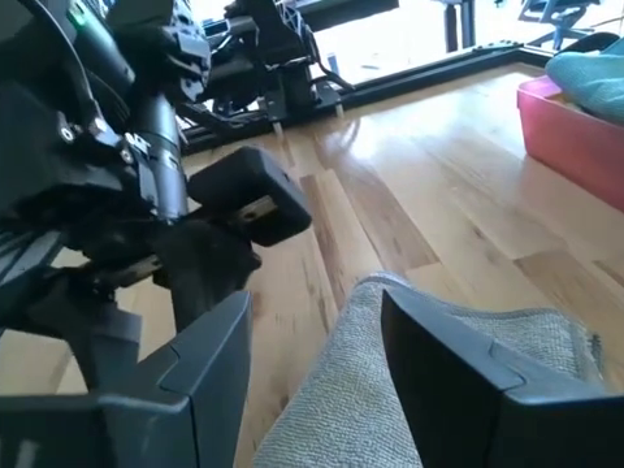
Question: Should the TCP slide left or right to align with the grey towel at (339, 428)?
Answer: right

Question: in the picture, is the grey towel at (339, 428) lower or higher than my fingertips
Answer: lower

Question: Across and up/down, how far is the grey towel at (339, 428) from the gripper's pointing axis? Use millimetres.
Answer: right 21, down 123

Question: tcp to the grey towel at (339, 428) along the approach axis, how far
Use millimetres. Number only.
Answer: 82

